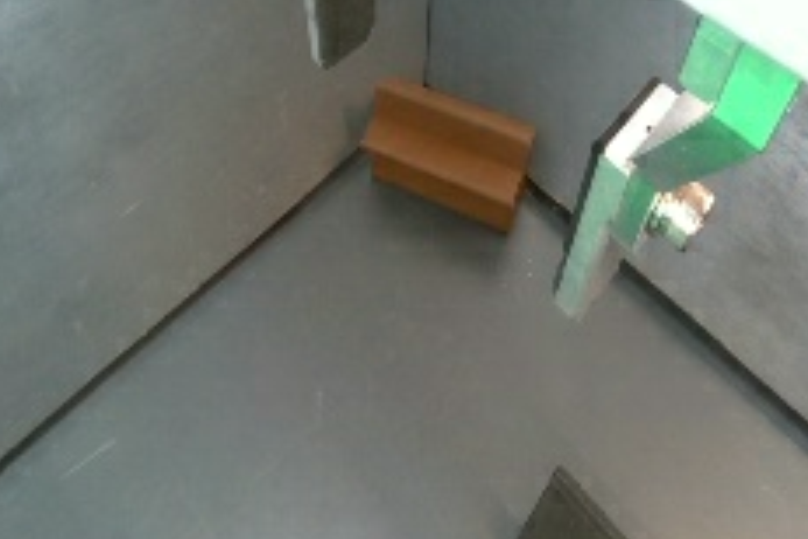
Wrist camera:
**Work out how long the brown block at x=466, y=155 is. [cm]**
9.9 centimeters

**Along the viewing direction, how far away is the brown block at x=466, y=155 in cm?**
34.2 centimeters

